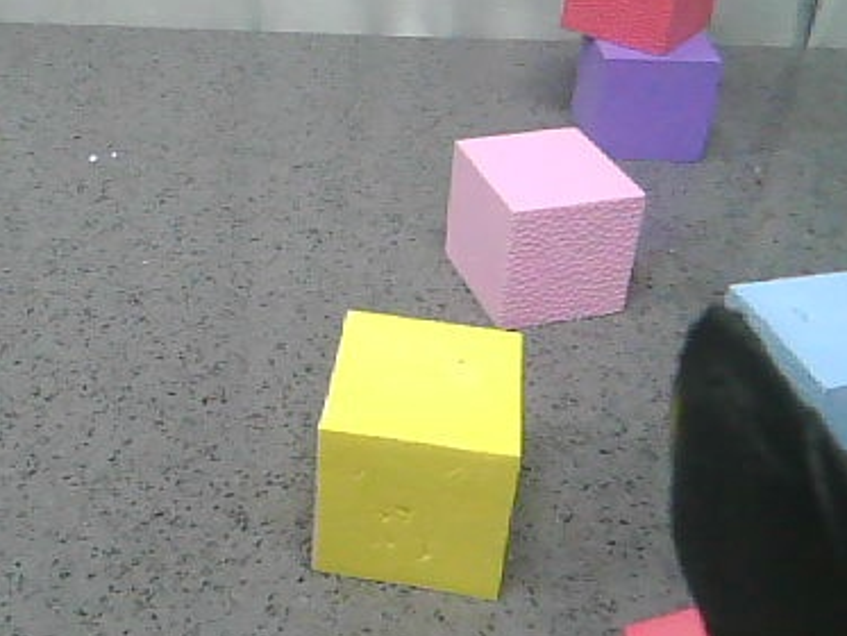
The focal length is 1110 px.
How wide is the yellow block, so I know how far to open the claw?
Answer: 5.8 cm
Work out how long the yellow block is.
Answer: 8.2 cm
Compute the depth of the yellow block in camera coordinates.
Answer: 33.8 cm
